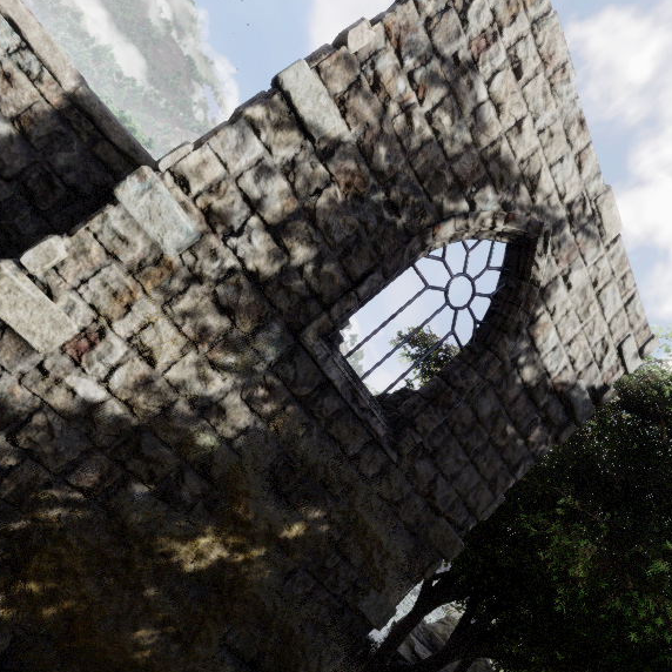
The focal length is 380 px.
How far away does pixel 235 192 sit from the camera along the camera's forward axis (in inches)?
133

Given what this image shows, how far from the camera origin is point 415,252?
4.22 meters

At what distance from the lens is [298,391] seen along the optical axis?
404 centimetres

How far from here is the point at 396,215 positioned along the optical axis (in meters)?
4.05

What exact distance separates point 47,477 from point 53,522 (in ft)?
1.46

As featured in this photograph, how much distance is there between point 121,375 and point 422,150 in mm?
3745

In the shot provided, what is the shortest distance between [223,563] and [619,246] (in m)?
6.62

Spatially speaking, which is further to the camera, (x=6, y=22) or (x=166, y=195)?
(x=6, y=22)

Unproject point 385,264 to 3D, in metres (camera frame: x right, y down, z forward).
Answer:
(0.52, -0.76, 4.04)

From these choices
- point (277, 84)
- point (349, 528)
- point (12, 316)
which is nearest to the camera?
point (12, 316)

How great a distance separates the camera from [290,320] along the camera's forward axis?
384cm

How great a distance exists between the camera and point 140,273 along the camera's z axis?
3205mm

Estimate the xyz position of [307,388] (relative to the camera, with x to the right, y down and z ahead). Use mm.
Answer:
(-321, 562, 4066)

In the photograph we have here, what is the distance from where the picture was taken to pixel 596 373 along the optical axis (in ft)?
19.3

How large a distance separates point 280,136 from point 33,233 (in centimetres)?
284

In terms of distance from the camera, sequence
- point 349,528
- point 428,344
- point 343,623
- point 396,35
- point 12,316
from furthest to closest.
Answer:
point 428,344
point 343,623
point 349,528
point 396,35
point 12,316

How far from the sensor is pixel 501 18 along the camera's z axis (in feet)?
13.3

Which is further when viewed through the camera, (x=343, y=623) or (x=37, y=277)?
(x=343, y=623)

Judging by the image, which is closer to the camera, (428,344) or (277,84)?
(277,84)

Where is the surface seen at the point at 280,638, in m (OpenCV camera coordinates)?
(-0.70, 3.71, 4.63)

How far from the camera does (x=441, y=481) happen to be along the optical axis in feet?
16.8

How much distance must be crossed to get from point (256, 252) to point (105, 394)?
189 centimetres

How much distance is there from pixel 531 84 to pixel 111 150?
4785mm
